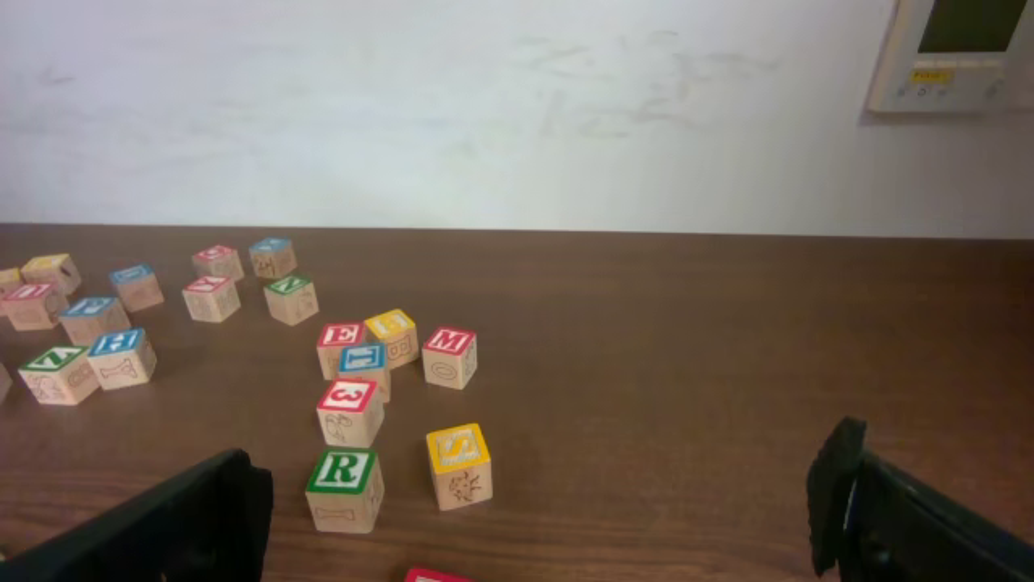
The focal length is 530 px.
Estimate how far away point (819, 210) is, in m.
0.591
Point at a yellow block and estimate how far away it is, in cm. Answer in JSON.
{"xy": [458, 447], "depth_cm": 28.9}
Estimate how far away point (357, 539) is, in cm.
27.4
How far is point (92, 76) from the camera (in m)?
0.573
